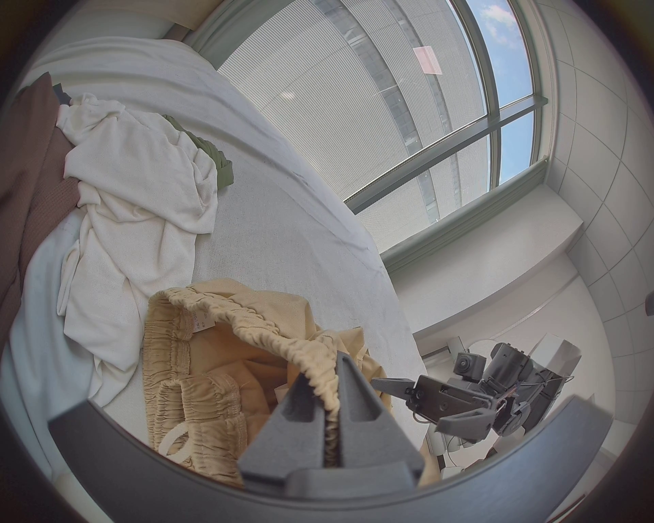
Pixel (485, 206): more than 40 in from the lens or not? Yes
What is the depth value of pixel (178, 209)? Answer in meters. 0.136 m
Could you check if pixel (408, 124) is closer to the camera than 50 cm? No
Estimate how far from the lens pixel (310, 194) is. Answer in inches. 24.6 in
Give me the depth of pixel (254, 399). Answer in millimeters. 116 mm
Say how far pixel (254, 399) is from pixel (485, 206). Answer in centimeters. 233.7 cm
